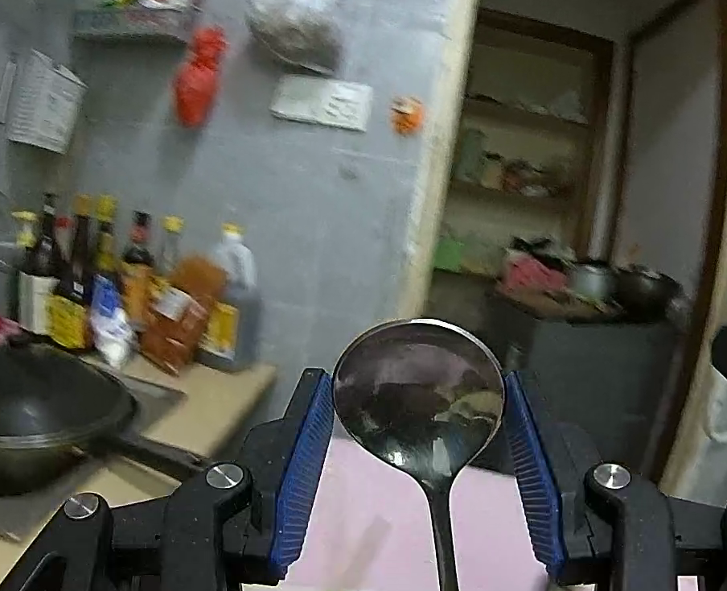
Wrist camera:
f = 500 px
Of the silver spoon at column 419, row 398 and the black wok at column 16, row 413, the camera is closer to the silver spoon.
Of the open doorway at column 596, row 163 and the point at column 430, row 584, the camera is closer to the point at column 430, row 584.
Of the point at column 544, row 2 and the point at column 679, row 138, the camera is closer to the point at column 679, row 138.
